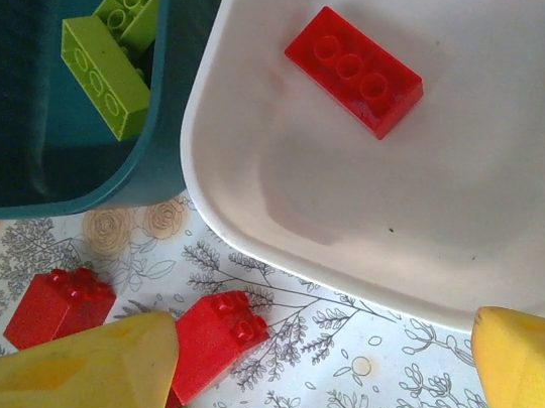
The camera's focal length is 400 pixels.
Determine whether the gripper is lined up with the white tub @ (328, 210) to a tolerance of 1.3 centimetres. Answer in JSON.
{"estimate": false}
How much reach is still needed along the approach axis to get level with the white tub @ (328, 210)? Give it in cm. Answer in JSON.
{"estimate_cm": 10.6}
